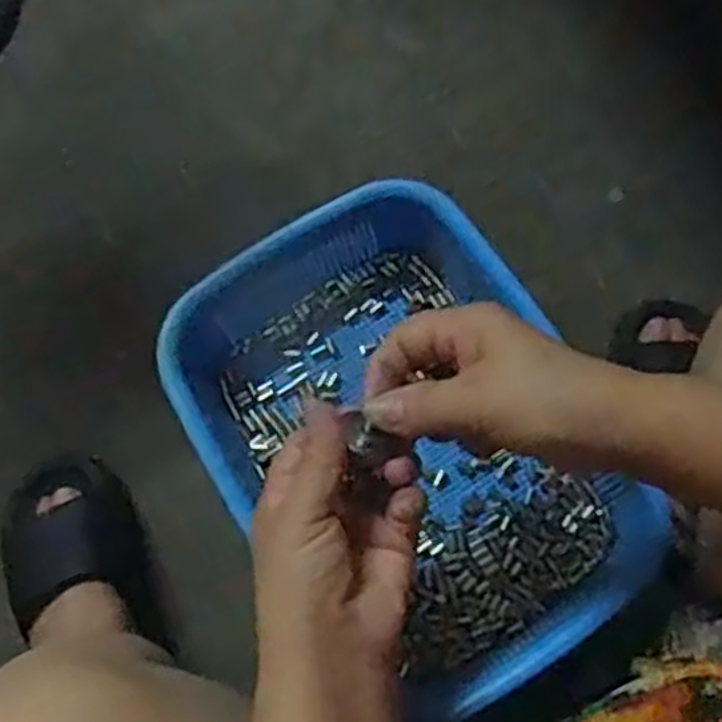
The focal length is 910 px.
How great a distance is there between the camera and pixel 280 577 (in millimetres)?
406

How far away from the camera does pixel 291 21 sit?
101.0cm

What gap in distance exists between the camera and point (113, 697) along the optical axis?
394mm

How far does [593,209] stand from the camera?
0.911m

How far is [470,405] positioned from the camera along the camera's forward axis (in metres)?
0.409

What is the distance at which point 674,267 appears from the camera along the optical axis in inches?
34.20

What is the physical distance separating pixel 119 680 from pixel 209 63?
73.6cm

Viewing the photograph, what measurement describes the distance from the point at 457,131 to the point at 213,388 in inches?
19.57

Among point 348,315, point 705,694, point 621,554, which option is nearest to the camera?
point 705,694

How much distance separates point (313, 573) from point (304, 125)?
2.216ft

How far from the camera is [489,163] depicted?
95.4 cm

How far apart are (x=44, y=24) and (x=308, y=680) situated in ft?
2.759

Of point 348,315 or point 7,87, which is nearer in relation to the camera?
point 348,315

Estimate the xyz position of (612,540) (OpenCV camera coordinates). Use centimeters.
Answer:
(15.4, 11.0, 55.3)

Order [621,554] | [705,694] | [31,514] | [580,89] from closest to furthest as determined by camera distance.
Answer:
[705,694] → [621,554] → [31,514] → [580,89]

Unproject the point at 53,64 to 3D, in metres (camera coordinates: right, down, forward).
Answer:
(-0.328, -0.317, 0.983)

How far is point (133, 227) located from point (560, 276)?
45.4cm

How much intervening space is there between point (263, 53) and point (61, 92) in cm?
21.7

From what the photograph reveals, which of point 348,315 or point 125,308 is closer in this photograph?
point 348,315

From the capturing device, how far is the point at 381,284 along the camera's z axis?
60.9cm

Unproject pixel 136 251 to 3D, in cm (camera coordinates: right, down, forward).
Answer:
(-23.6, -11.7, 97.4)

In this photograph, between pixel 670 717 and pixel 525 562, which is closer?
pixel 670 717

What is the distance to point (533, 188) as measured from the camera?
3.070 feet
